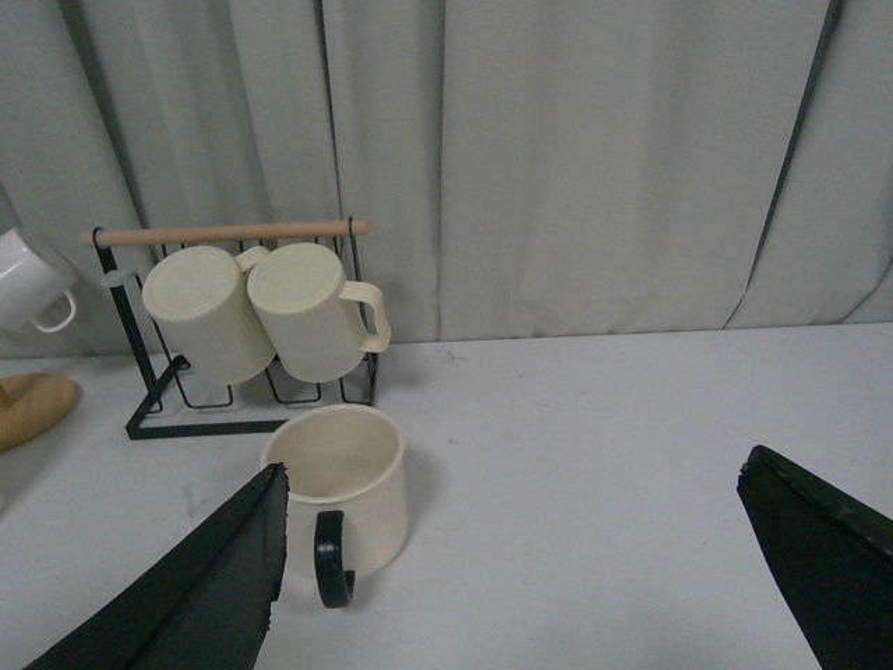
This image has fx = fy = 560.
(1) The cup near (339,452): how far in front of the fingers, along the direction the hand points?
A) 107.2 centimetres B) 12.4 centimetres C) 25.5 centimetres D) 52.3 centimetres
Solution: C)
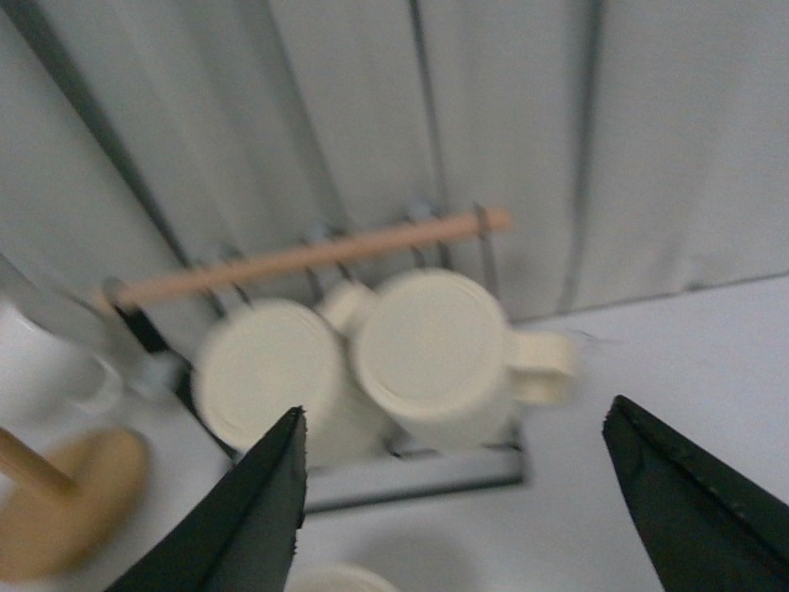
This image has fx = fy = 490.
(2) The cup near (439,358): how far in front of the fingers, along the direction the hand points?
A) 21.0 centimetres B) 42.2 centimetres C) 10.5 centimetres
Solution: C)
